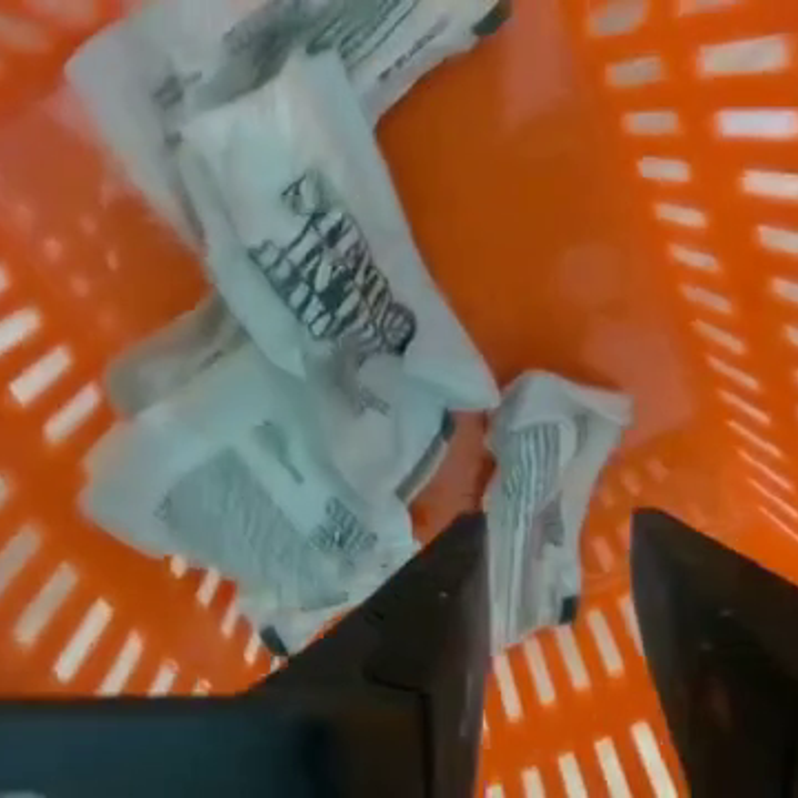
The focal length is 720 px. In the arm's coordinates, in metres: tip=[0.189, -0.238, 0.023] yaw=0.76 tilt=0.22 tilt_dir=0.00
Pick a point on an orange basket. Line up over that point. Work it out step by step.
Orange basket: pixel (663, 158)
Spot straight below the gripper: (538, 487)
Error right in the picture ≈ 0.016 m
Error up in the picture ≈ 0.052 m
Picture right, in the arm's axes = (cos(yaw), sin(yaw)) = (cos(0.76), sin(0.76)) = (0.725, 0.689)
Picture up, in the arm's axes = (-sin(yaw), cos(yaw)) = (-0.689, 0.725)
Move = error right × picture right + error up × picture up = 0.016 × (0.725, 0.689) + 0.052 × (-0.689, 0.725) = (-0.024, 0.049) m
Target = tip + move = (0.189, -0.238) + (-0.024, 0.049) = (0.165, -0.189) m
Distance to move = √((-0.024)² + 0.049²) = 0.055 m
Lined up to begin with (within 0.02 m)? 0.055 ≥ 0.02, so no
